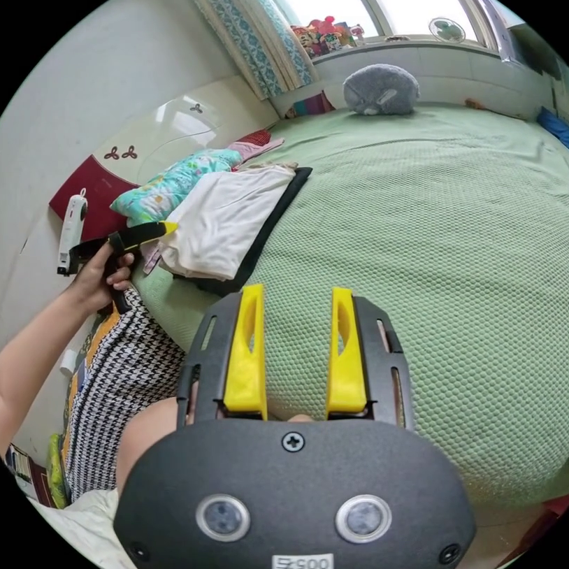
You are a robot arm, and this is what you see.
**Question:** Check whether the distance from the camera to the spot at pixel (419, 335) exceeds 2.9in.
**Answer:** Yes.

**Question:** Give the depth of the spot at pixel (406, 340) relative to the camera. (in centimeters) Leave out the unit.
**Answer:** 17.3

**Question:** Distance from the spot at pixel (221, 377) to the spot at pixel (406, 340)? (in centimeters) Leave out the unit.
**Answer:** 18.6

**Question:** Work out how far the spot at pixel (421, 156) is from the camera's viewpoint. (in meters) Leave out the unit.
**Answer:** 0.326

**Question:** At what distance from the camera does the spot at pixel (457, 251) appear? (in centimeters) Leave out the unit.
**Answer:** 18.5

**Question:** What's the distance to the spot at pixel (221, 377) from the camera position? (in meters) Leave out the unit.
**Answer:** 0.066

